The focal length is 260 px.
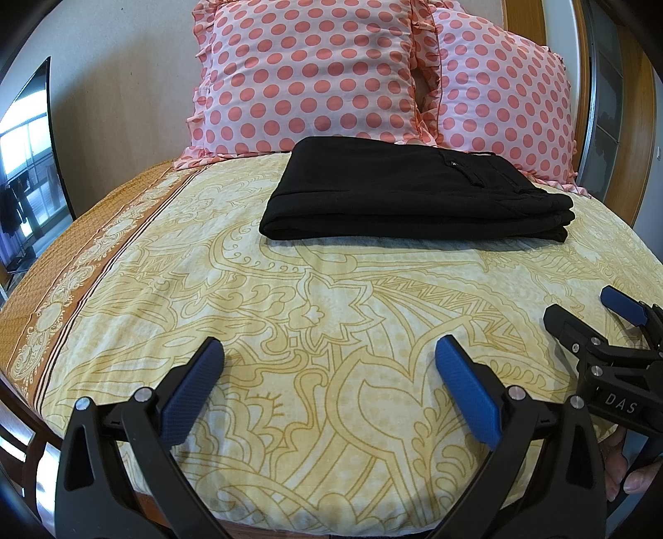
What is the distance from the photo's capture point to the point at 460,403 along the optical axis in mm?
79

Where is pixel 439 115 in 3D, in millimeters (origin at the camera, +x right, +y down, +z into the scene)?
(225, -323, 425)

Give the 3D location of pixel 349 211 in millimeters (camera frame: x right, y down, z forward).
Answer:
(13, -41, 174)

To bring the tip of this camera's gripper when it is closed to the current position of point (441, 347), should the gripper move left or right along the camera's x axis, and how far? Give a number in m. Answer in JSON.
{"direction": "right", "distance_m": 0.050}

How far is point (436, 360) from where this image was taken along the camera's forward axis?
0.105m

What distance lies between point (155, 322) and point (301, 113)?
40.3 cm

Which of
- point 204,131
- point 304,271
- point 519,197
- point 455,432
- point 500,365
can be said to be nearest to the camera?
point 455,432

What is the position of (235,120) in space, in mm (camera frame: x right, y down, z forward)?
(-173, -274, 380)

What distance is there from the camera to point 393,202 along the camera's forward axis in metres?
0.172

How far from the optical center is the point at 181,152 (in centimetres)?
53.3

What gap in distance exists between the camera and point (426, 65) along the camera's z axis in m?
0.389

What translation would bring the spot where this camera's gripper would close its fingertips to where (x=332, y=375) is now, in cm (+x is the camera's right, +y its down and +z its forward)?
(0.1, 1.1, -2.6)

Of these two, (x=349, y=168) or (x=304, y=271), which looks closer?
(x=304, y=271)

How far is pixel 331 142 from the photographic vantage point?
0.310 m

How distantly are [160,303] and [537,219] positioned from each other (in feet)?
1.010

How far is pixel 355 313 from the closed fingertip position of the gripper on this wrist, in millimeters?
18

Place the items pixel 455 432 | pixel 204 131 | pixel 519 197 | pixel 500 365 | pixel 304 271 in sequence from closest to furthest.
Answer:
pixel 455 432 → pixel 500 365 → pixel 304 271 → pixel 519 197 → pixel 204 131

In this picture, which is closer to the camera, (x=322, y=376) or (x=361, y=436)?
(x=361, y=436)

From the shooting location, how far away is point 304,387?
101 millimetres

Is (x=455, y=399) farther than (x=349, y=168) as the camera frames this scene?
No

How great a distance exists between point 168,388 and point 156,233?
19.4 cm

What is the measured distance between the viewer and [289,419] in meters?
0.089

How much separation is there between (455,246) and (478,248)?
23 mm

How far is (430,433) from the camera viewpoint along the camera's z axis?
82 mm

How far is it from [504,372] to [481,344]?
2.0 centimetres

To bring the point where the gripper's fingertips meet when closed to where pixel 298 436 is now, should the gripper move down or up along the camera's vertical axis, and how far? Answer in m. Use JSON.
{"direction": "down", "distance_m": 0.030}

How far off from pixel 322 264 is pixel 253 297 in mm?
50
